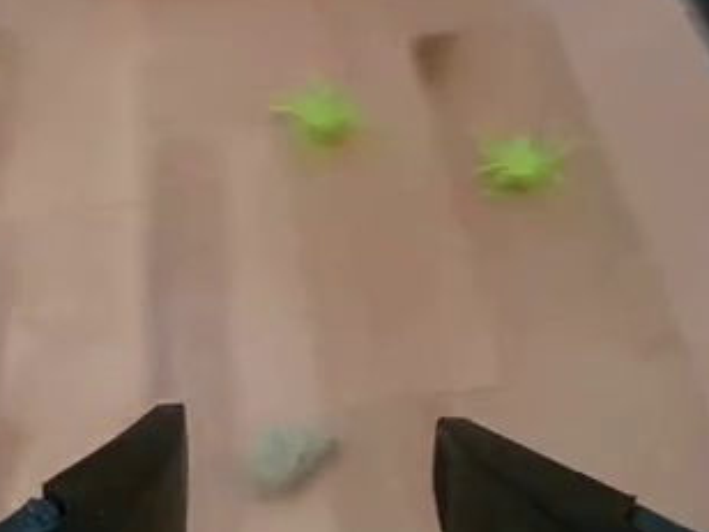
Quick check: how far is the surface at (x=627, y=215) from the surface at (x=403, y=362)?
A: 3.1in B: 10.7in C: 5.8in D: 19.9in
A
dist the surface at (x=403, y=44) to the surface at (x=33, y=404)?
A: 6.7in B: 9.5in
A
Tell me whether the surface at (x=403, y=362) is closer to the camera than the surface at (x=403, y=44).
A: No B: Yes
B
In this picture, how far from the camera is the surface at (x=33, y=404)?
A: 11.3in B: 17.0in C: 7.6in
C
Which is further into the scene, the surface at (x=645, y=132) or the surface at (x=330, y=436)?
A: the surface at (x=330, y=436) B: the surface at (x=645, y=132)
B
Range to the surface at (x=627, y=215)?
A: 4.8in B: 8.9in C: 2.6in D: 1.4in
B
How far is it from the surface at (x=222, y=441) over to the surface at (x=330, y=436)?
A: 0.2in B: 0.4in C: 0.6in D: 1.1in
D
